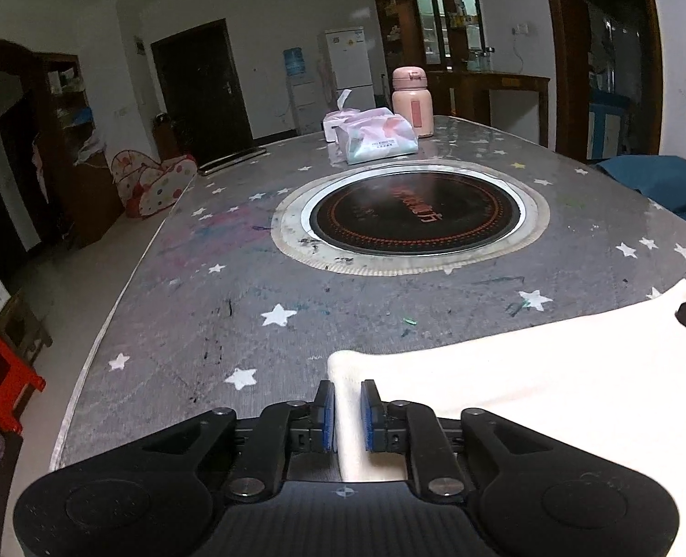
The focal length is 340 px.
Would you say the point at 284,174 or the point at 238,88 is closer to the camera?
the point at 284,174

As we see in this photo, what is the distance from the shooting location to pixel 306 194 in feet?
1.467

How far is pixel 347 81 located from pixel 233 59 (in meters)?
1.534

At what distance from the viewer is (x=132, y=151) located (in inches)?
122.86

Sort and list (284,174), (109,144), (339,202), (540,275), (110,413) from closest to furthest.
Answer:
(110,413), (540,275), (339,202), (284,174), (109,144)

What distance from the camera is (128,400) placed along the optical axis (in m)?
0.191

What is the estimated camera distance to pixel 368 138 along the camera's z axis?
51.3 centimetres

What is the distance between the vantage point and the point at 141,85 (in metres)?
3.038

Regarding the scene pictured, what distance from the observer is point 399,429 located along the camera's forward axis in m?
0.090

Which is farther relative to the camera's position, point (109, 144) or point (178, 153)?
point (178, 153)

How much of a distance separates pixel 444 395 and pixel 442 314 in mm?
74

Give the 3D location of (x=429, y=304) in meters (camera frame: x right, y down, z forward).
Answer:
(0.058, 0.017, 0.225)

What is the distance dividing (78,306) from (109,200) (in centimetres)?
186.4

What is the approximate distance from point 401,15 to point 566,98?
2.745 meters

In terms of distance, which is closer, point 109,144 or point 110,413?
point 110,413

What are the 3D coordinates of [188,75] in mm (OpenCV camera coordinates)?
(-2009, -2706, 3548)

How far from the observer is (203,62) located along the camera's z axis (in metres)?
3.530

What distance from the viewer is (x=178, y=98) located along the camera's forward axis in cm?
364.7

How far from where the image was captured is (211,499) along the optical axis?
0.169 feet

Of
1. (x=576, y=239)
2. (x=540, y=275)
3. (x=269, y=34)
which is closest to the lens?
(x=540, y=275)

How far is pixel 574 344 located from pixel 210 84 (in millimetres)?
4781

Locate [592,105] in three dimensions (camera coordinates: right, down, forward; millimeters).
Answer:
(1958, -1433, 1911)

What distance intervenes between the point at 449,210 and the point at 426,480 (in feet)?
1.068
